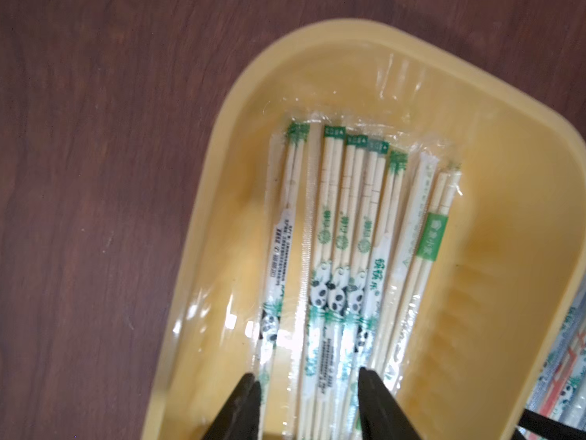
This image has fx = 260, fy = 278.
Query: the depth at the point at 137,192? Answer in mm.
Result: Around 148mm
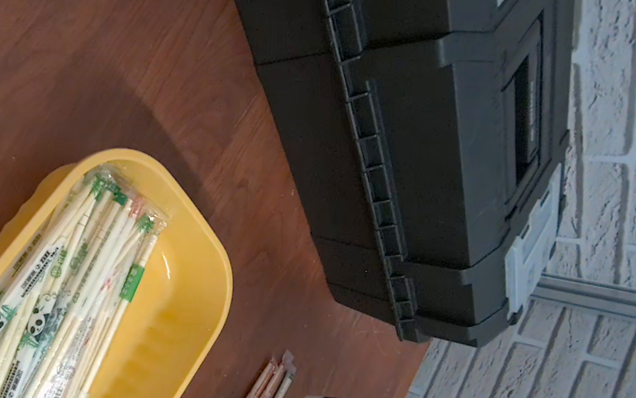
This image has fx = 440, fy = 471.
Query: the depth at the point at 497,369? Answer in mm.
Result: Around 909mm
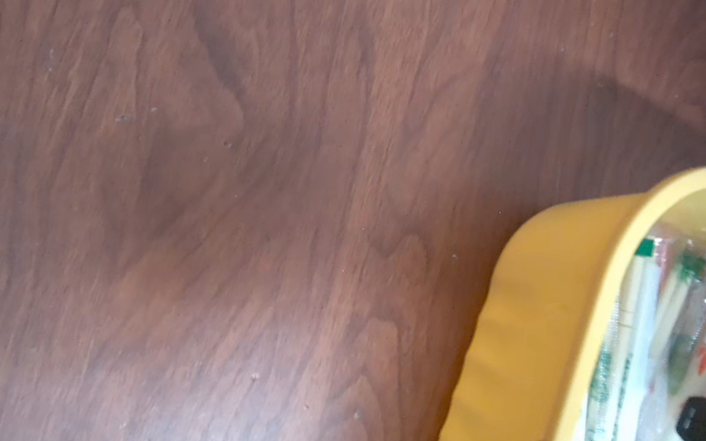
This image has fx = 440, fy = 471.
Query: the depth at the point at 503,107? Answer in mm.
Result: Around 188mm
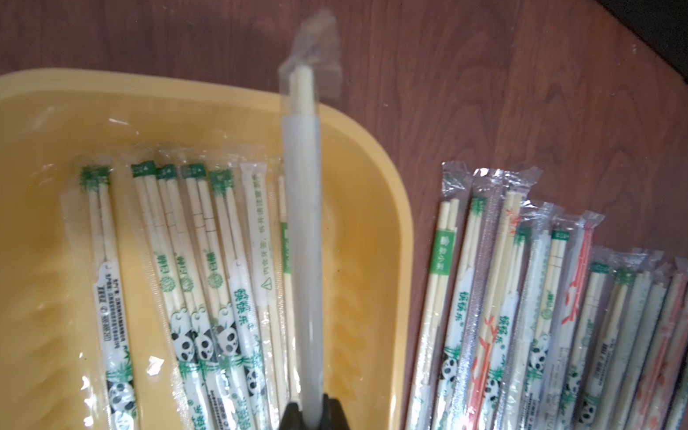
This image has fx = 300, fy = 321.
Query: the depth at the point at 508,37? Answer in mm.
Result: Around 201mm
